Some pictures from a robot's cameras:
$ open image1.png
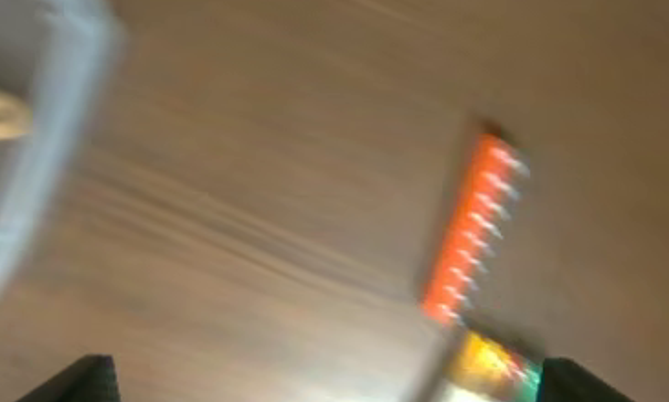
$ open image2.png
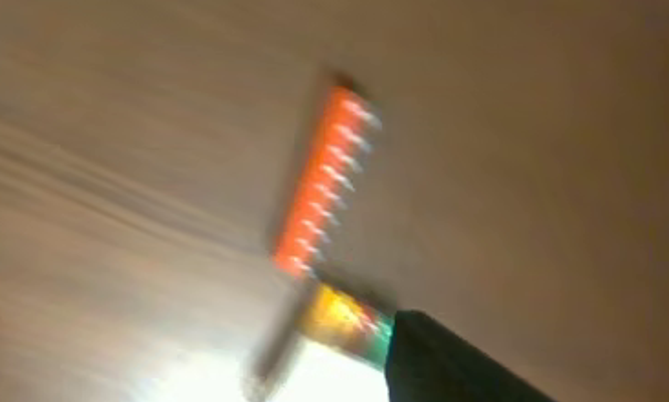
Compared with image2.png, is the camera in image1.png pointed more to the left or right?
left
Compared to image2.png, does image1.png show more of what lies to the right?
no
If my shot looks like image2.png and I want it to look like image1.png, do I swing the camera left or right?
left
